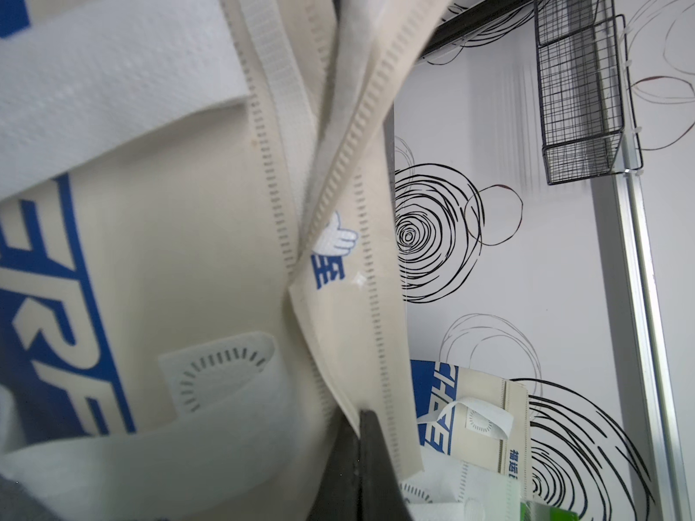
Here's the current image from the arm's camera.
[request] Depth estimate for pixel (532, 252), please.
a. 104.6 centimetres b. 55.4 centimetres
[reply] b
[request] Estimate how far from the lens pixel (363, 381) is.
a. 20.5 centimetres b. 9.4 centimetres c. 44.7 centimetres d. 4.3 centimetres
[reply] b
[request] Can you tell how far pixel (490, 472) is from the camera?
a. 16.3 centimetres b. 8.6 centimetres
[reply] a
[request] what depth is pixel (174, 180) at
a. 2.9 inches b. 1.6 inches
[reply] a
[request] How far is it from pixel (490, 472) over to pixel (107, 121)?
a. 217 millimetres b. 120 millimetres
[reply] a
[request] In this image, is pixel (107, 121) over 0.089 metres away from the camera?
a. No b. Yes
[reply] a
